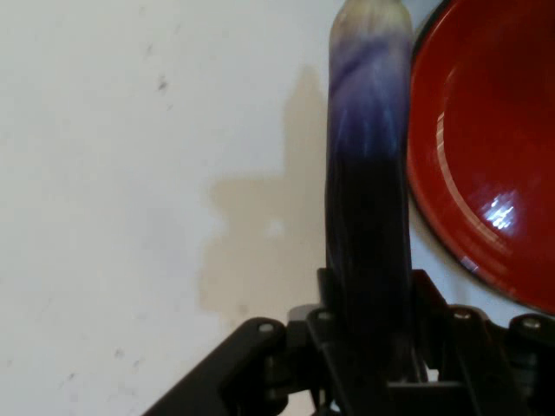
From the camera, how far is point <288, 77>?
15.0 inches
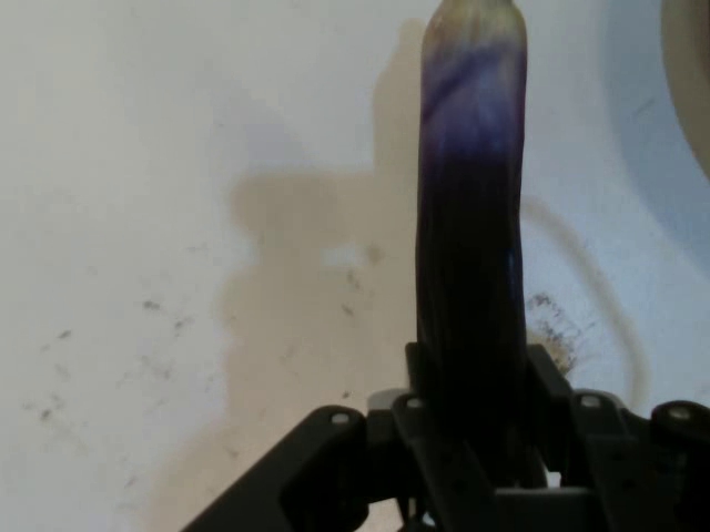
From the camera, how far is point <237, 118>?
11.4 inches
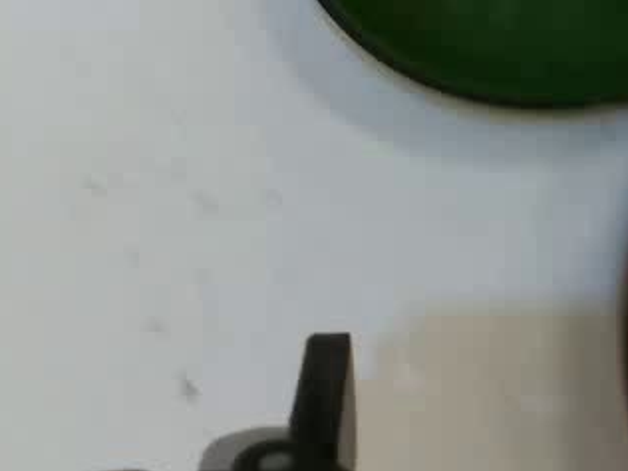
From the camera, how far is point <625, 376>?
16.6 inches
